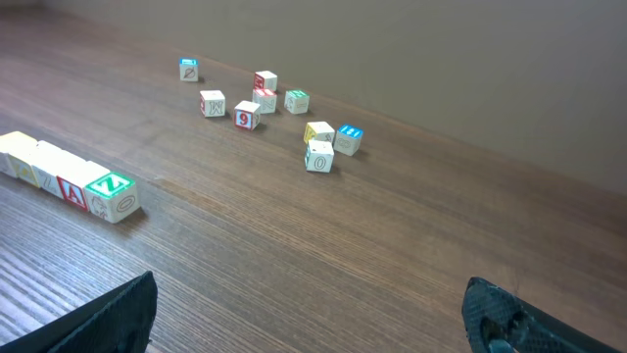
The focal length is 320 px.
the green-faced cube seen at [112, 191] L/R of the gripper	left
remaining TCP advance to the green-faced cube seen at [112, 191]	17.0 cm
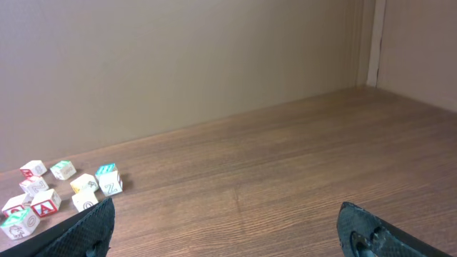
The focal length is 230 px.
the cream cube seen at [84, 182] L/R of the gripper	left
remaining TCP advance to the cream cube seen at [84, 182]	26.6 cm
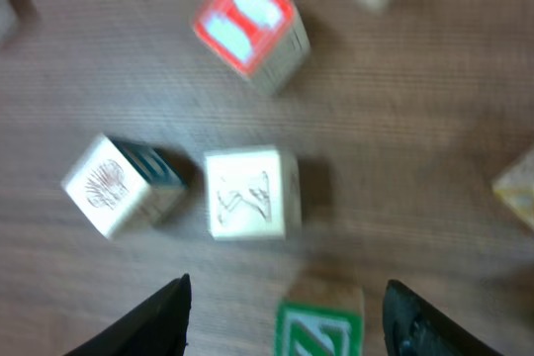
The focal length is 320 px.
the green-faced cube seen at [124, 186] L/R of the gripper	left
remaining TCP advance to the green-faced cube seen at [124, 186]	4.1 cm
